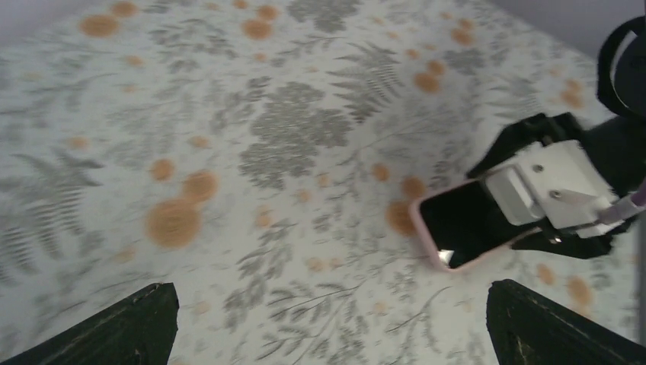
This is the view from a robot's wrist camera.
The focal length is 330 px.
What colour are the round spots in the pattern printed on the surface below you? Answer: Orange-brown
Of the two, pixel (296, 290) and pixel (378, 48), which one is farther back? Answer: pixel (378, 48)
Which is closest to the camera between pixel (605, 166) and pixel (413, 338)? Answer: pixel (605, 166)
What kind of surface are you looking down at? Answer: It is a pale surface printed with leaves, ferns and orange-brown spots.
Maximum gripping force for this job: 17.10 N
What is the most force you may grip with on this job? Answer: 17.10 N
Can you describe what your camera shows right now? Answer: A pale, leaf-patterned surface is seen from above, with a black and white mechanical device and a dark rectangular item with a pinkish edge on the right, and two dark gripper fingers at the bottom.
